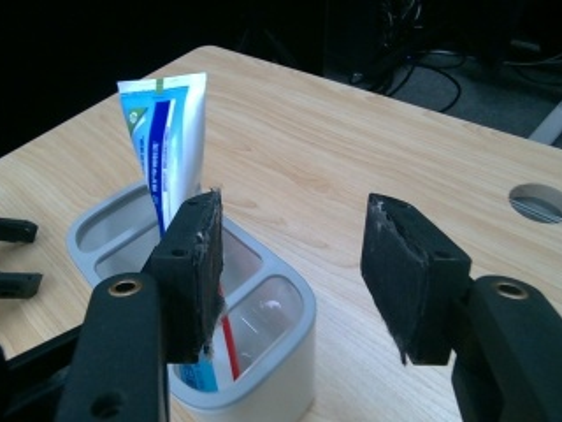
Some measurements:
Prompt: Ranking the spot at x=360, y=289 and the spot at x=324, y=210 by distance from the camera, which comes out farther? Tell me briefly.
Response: The spot at x=324, y=210 is further away.

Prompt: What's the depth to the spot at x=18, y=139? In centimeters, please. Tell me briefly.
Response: 69.1cm or so.

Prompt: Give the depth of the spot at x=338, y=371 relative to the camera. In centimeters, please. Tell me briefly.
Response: That's 26.4cm.

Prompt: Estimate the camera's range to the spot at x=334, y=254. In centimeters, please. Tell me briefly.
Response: About 32.9cm.

